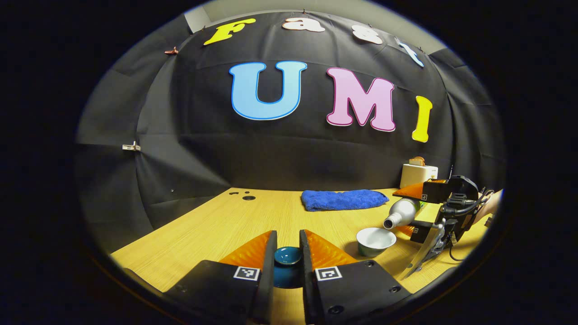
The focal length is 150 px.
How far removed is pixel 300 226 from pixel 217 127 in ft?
1.809

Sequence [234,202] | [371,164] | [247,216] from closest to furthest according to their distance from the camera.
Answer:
1. [247,216]
2. [234,202]
3. [371,164]

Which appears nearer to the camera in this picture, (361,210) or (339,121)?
(361,210)

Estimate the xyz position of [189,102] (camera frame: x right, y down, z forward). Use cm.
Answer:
(-46.4, -34.1, 51.0)

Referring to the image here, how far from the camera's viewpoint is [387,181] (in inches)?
25.80

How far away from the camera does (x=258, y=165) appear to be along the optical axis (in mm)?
642

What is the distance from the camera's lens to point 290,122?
57.6cm

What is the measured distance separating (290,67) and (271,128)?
1.111 ft

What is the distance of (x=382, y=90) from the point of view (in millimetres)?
511

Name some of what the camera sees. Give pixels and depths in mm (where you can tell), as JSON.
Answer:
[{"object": "silver water bottle", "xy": [399, 213]}, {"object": "wooden table", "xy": [216, 225], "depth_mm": 318}, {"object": "dark teal teacup lid", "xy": [287, 256], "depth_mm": 97}, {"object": "folded blue towel", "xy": [343, 199], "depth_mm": 504}, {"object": "white teacup", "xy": [376, 240], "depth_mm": 208}, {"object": "white toaster", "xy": [419, 174]}]

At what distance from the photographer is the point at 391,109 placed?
533mm

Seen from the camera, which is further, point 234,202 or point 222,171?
point 222,171

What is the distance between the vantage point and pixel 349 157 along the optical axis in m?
0.622

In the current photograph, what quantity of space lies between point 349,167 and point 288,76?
21.30 inches

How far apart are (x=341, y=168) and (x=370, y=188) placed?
0.227 metres

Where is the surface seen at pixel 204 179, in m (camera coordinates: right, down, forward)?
(-0.406, 0.082, 0.624)

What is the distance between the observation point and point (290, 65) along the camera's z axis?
1.623 feet

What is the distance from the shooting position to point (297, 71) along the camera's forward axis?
1.653ft
